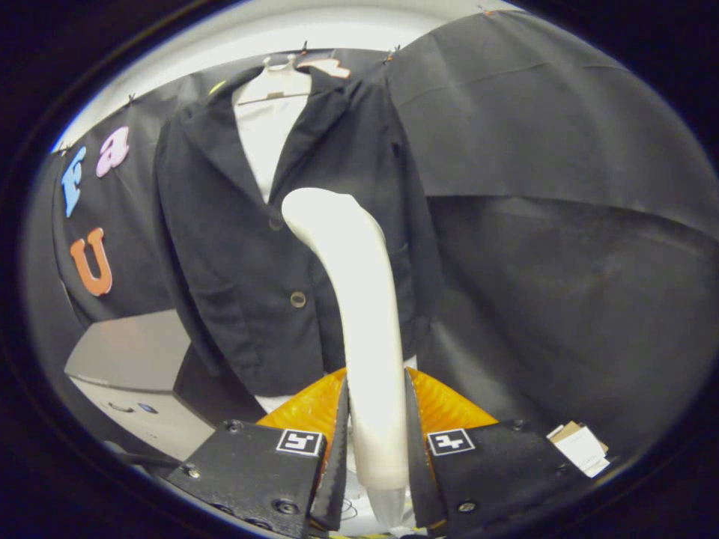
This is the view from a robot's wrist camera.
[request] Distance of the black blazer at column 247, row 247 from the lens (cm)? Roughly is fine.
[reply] Relative to the camera, the black blazer at column 247, row 247 sits at a depth of 30 cm.
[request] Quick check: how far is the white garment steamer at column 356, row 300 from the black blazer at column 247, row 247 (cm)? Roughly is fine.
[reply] Going straight from the white garment steamer at column 356, row 300 to the black blazer at column 247, row 247 covers 24 cm.
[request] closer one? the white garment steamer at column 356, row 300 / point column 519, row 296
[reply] Of the white garment steamer at column 356, row 300 and point column 519, row 296, the camera is closer to the white garment steamer at column 356, row 300.
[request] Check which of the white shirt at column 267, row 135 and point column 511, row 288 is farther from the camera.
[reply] Out of the white shirt at column 267, row 135 and point column 511, row 288, the one further from the camera is point column 511, row 288.
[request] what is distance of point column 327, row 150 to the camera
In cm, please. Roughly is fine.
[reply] In camera coordinates, point column 327, row 150 has a depth of 29 cm.
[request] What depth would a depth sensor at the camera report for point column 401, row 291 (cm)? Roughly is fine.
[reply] The camera's distance to point column 401, row 291 comes out to 39 cm.
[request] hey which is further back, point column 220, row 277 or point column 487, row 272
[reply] From the camera's viewpoint, the farther of point column 220, row 277 and point column 487, row 272 is point column 487, row 272.
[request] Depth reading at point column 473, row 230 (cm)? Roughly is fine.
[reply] Looking through the camera, point column 473, row 230 is about 53 cm away.
